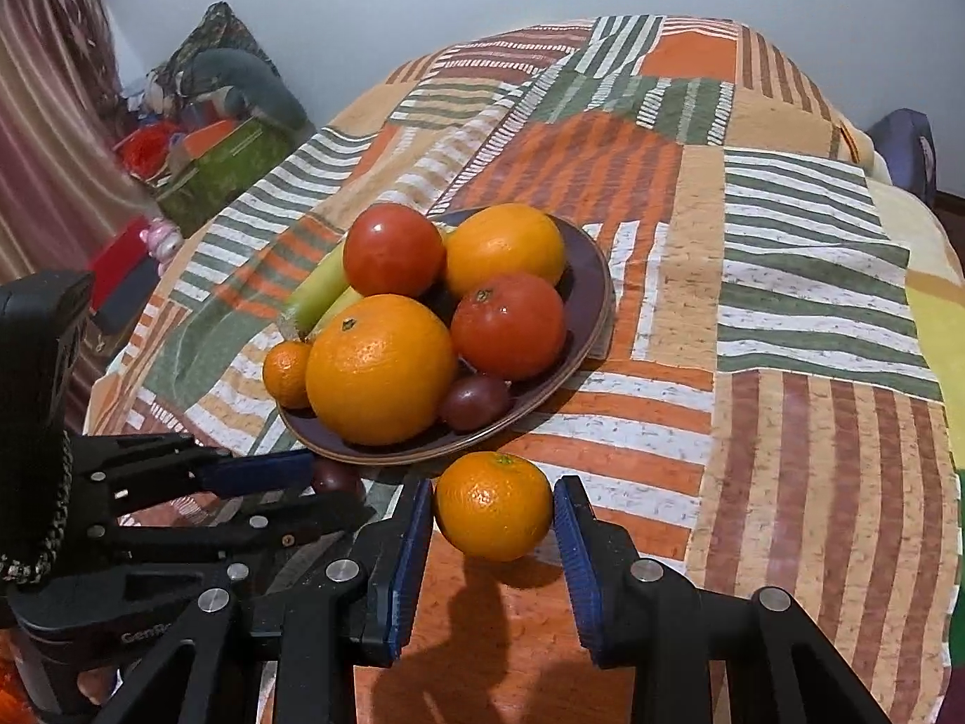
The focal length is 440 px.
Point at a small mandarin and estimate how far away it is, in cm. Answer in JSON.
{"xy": [495, 505], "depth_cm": 11.2}
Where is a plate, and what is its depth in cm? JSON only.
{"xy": [593, 284], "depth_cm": 20.9}
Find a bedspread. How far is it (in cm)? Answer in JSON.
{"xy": [783, 411], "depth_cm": 15.1}
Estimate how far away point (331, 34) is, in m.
1.07
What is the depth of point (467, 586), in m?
0.14
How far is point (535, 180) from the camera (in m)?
0.31
